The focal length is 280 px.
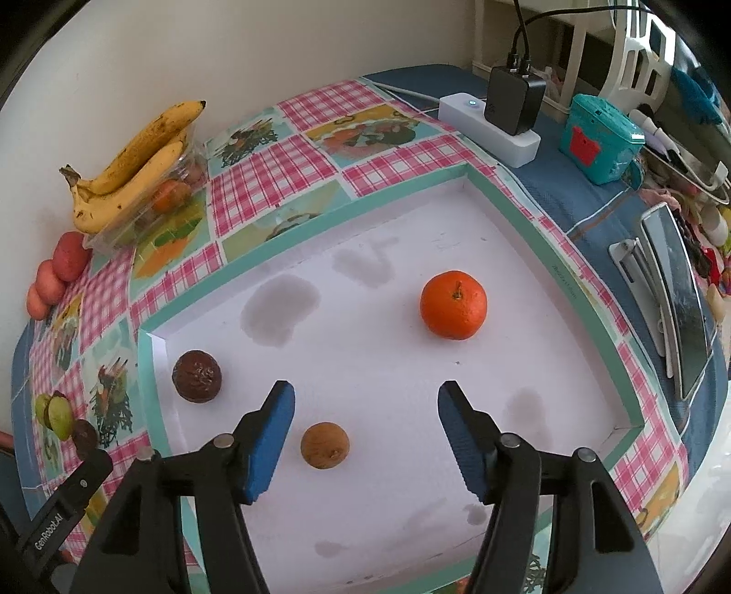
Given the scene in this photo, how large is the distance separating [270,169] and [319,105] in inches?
5.93

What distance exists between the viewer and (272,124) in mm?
301

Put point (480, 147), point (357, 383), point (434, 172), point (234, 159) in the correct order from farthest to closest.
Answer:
point (234, 159), point (480, 147), point (434, 172), point (357, 383)

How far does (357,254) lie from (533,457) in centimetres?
16.8

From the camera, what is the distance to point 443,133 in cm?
23.4

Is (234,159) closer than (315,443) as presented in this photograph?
No

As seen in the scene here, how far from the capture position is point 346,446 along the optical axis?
137 mm

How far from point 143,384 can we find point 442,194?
10.65 inches

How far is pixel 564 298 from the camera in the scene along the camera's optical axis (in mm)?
152

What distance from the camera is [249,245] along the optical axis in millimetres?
211

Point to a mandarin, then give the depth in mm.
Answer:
[453, 305], 143 mm

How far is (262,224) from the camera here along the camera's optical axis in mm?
216

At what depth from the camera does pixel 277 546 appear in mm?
128

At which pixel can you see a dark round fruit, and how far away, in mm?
[197,376], 150 mm

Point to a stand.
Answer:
[642, 288]

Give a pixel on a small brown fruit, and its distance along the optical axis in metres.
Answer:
[325, 444], 0.132 metres

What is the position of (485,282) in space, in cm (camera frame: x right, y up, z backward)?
(8.2, 2.1, -17.7)

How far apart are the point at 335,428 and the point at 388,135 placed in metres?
0.265

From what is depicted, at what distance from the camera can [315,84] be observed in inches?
12.78

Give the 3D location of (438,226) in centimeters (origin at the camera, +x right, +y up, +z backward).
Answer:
(5.6, 6.5, -19.7)

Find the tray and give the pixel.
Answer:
(319, 215)

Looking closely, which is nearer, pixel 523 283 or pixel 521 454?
pixel 521 454

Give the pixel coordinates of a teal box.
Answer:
(601, 140)
